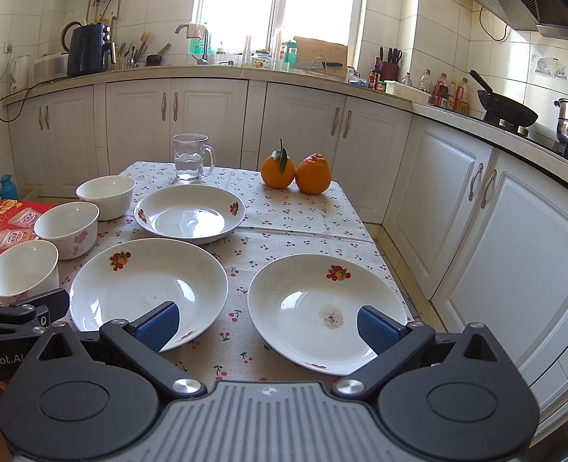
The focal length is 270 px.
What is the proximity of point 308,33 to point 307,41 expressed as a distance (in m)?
0.162

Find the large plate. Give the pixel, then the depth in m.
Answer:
(148, 284), 0.304 m

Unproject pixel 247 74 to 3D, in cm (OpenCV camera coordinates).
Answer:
(-15.2, -70.2, 109.2)

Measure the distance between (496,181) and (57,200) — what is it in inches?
87.28

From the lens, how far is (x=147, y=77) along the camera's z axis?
1045mm

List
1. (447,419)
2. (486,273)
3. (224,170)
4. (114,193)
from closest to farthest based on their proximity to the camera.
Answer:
(447,419), (114,193), (224,170), (486,273)

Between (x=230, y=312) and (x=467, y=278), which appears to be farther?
(x=467, y=278)

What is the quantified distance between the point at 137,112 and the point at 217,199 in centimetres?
104.7

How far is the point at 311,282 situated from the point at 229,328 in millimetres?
123

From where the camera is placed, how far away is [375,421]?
0.145 feet

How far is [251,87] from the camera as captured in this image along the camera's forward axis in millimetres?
1157

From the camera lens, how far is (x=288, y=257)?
13.66 inches

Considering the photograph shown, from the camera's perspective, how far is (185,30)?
1.213 m

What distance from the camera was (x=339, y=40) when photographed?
4.984 feet

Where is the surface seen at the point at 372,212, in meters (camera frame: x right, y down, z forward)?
(0.508, -0.107, 1.535)

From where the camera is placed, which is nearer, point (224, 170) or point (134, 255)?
point (134, 255)

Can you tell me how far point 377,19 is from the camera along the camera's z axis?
1364 mm

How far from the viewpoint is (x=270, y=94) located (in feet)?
3.870
